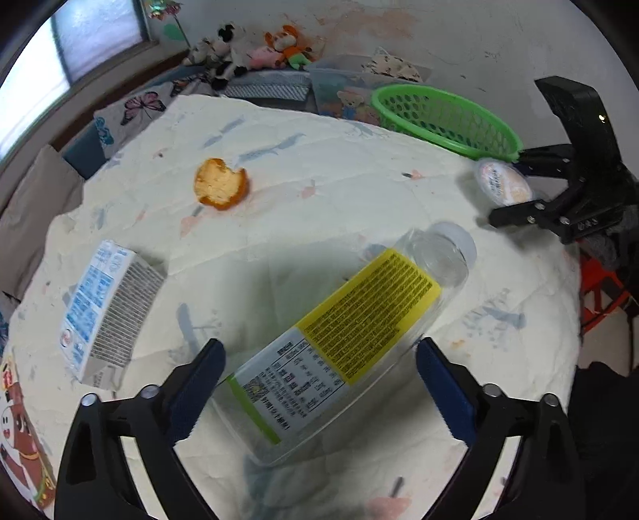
Distance from the surface at column 312, row 270 to the surface at column 286, row 205? Round it.
About 7 cm.

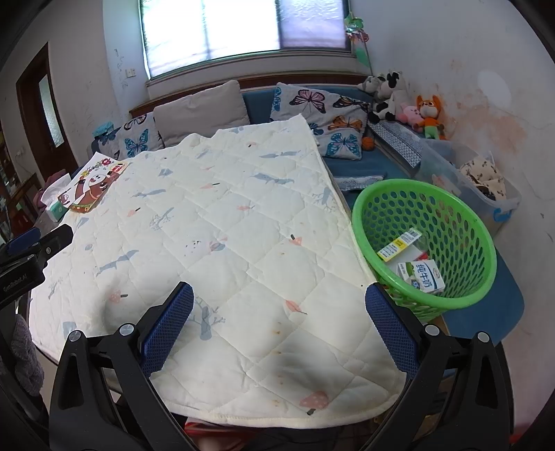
Distance from the surface at column 388, row 209 to the surface at column 244, row 267? Round it.
About 30 cm.

